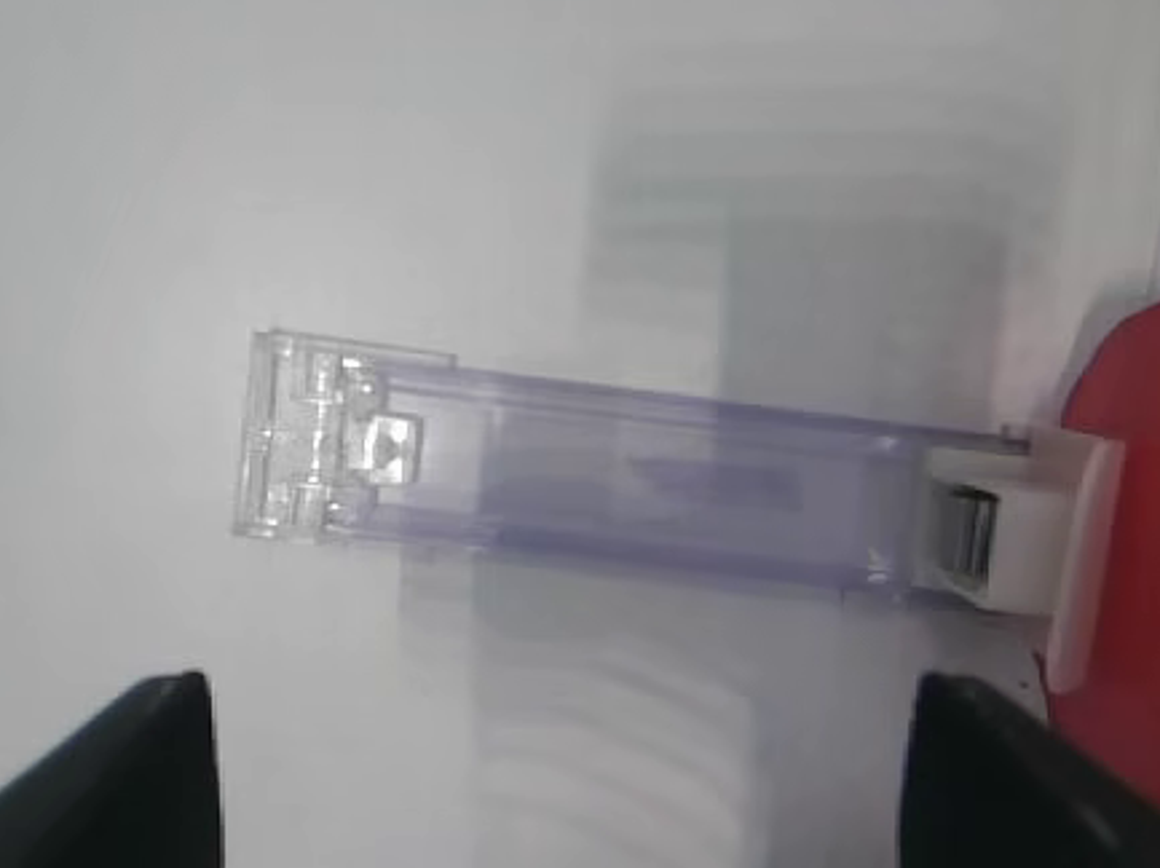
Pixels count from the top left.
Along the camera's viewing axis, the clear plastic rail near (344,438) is 25 cm out.
